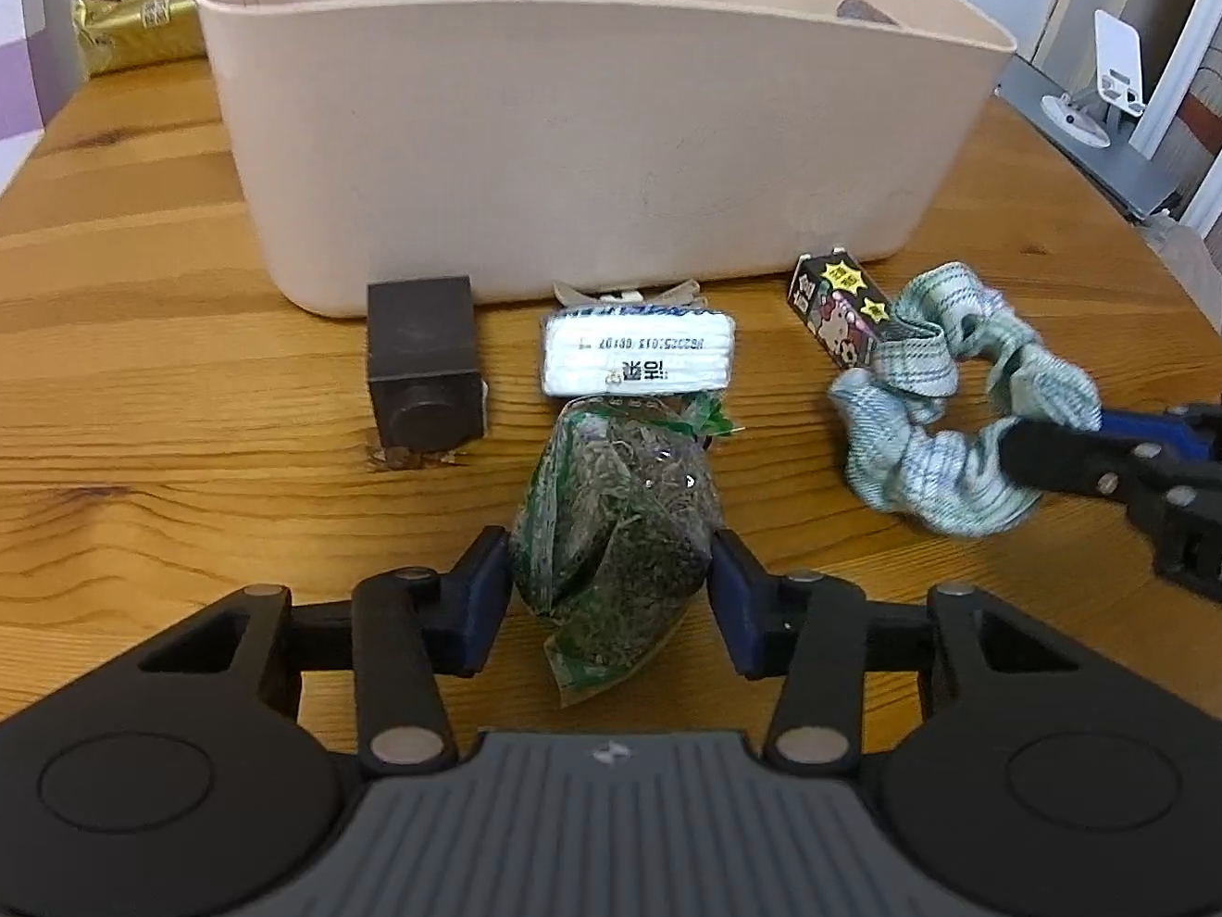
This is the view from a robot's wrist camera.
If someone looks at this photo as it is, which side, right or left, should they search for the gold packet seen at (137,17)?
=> left
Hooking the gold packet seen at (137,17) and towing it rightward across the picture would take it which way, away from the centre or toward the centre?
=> toward the centre
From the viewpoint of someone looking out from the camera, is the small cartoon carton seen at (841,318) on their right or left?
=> right
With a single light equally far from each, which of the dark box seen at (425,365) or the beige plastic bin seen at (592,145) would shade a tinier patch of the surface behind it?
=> the dark box
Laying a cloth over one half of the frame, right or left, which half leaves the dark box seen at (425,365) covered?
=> left
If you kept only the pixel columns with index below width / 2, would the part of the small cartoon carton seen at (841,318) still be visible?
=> no
